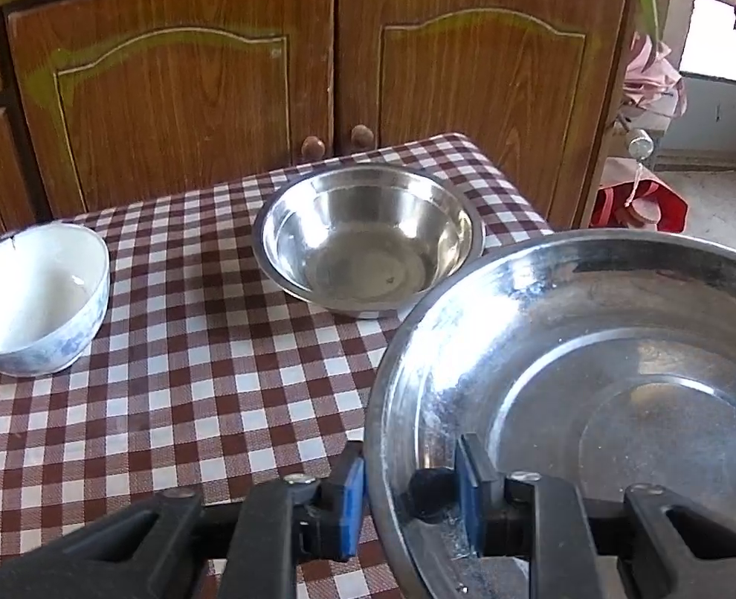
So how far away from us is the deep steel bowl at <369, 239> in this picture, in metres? 0.449 metres.
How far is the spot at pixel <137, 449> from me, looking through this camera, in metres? 0.316 metres.
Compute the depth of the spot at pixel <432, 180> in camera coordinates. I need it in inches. 17.4 inches.
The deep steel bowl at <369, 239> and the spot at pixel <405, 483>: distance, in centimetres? 32.1 centimetres.
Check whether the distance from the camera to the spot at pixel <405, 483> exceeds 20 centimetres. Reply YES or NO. NO.
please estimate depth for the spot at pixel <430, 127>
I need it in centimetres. 66.0 centimetres.
